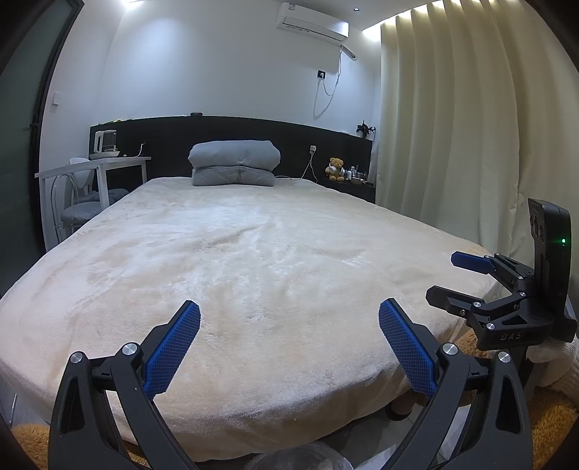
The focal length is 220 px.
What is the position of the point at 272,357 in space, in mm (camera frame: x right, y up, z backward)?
(-22, -140, -244)

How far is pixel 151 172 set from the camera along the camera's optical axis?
5.456ft

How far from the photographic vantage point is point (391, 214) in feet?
3.329

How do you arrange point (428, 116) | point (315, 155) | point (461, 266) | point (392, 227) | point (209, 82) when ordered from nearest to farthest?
point (461, 266) < point (392, 227) < point (428, 116) < point (209, 82) < point (315, 155)

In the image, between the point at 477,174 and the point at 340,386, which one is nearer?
the point at 340,386

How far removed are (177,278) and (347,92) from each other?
2.634 metres

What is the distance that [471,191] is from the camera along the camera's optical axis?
1030mm

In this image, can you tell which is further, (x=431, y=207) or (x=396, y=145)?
(x=396, y=145)

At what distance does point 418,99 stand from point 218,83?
1839mm

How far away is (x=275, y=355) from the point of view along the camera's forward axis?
0.247 metres

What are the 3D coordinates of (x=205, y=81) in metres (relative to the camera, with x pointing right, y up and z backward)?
(-0.789, 1.486, -1.569)

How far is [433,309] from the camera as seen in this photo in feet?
1.146

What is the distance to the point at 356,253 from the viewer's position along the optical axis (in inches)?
20.66

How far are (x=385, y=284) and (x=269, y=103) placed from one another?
2086 mm

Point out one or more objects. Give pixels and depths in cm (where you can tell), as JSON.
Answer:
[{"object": "kettle", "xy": [105, 145]}, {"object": "clear plastic bag", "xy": [300, 459]}, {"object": "cream fleece cover", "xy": [253, 253], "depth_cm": 47.3}, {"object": "teddy bear", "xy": [336, 168], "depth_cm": 220.3}]

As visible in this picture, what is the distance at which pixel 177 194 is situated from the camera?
3.461ft

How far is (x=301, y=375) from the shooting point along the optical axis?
9.05 inches

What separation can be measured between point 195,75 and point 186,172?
0.962 meters
